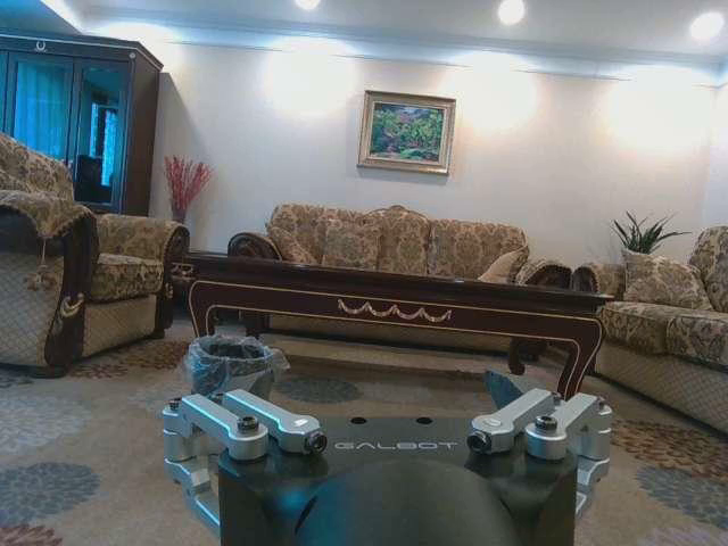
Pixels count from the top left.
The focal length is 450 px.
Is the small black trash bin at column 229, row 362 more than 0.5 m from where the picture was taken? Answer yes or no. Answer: Yes.
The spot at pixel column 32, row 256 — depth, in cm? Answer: It's about 158.0 cm away.
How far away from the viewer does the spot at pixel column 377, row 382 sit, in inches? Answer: About 81.3 in.
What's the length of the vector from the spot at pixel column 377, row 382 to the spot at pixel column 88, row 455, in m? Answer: ~1.222 m
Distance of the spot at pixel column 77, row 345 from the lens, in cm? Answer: I'd estimate 177.6 cm.
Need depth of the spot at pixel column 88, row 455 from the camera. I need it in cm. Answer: 111.9 cm.
